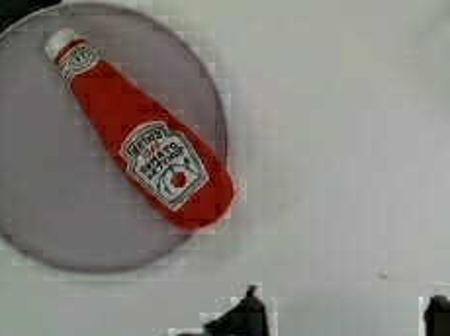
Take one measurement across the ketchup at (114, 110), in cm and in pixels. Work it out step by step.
Actual span ~ 21.2 cm
Edge pixels: (47, 43), (220, 216)
Span in pixels = sqrt((220 - 47)**2 + (216 - 43)**2) = 245 px
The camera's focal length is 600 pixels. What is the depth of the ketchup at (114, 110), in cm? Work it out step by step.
Depth = focal length * actual span / span in pixels = 600 * 21.2 / 245 = 51.9 cm
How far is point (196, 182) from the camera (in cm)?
47.8
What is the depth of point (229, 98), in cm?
53.8
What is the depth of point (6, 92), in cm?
51.5
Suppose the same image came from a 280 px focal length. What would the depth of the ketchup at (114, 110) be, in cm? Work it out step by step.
Depth = focal length * actual span / span in pixels = 280 * 21.2 / 245 = 24.2 cm
